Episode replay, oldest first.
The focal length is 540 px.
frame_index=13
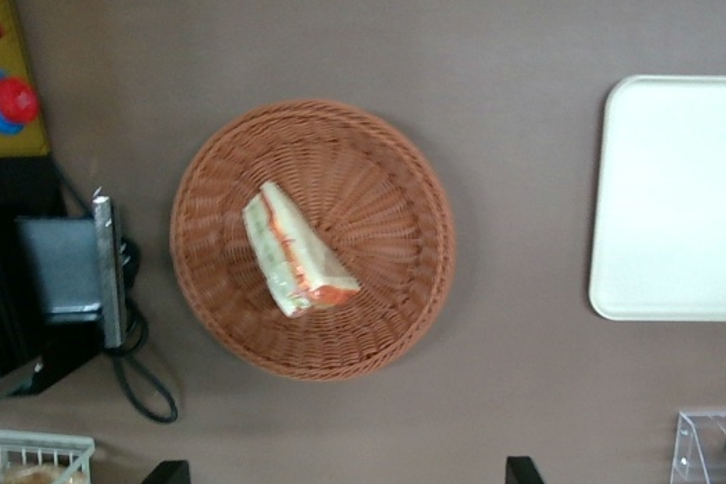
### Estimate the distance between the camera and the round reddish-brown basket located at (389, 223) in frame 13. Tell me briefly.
23.1 inches.

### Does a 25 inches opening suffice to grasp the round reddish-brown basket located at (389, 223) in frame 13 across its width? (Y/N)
Y

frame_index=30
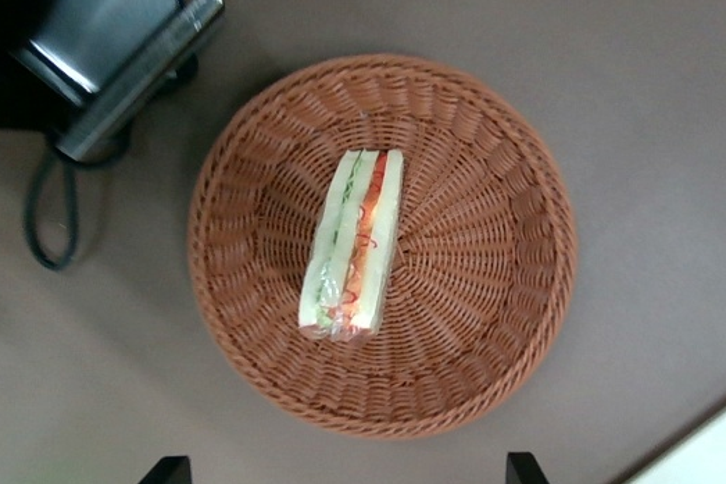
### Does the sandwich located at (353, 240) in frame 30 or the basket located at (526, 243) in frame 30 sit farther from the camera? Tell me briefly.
That would be the basket.

